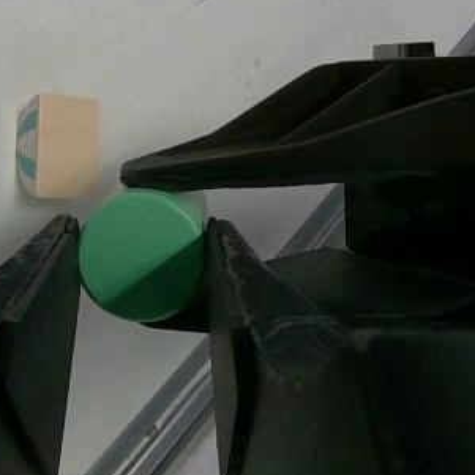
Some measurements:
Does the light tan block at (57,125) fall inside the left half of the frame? yes
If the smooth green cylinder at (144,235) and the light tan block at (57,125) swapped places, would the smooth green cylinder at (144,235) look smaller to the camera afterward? yes
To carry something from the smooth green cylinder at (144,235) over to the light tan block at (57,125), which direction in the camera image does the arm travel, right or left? left
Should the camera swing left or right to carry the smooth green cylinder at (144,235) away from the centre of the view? right
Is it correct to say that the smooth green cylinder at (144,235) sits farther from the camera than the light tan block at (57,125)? no
